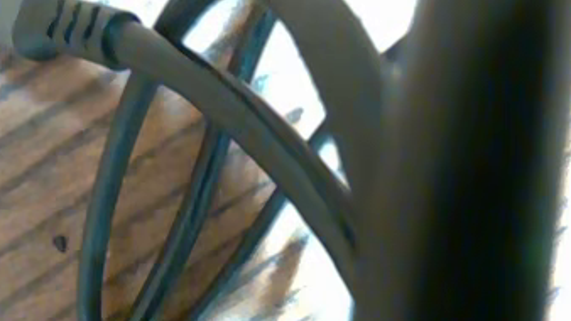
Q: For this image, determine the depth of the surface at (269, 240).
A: 10cm
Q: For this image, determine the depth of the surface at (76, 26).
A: 8cm
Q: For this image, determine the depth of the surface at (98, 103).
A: 9cm
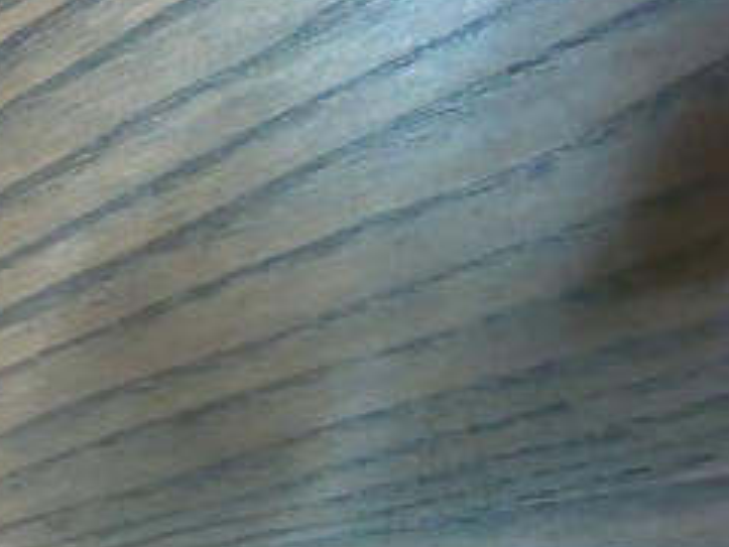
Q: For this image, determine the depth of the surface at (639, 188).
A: 14cm
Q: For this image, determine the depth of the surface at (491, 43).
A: 14cm
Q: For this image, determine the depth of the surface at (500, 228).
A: 14cm
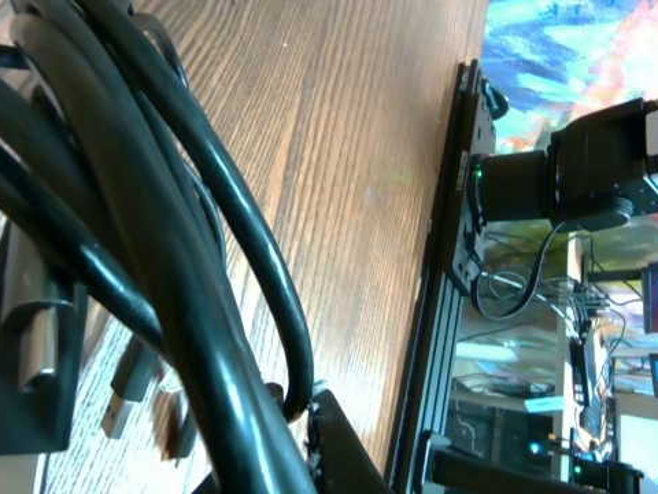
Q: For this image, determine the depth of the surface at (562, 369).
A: 127cm
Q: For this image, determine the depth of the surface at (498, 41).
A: 94cm
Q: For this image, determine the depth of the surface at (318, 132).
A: 27cm
